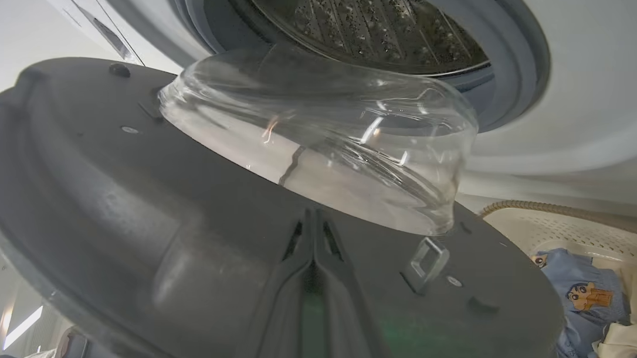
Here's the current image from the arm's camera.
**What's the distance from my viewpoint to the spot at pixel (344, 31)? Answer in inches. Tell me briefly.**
15.7 inches.

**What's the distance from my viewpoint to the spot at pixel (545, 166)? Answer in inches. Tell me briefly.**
11.6 inches.

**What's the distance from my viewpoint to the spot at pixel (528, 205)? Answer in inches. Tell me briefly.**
15.5 inches.

